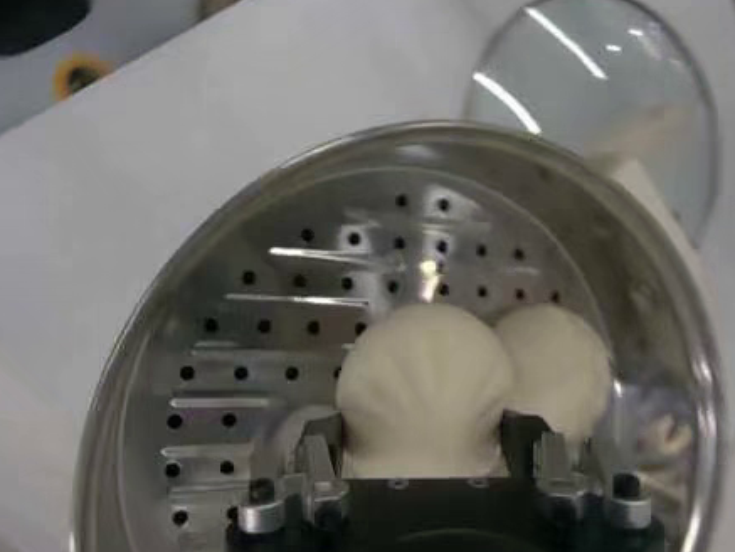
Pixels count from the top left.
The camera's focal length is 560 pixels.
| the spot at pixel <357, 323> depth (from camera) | 29.0 centimeters. |
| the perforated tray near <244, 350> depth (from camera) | 27.3 centimeters. |
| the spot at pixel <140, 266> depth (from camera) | 39.4 centimeters. |
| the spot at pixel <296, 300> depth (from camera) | 28.1 centimeters. |
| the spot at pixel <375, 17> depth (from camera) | 44.8 centimeters. |
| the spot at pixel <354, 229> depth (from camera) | 28.9 centimeters. |
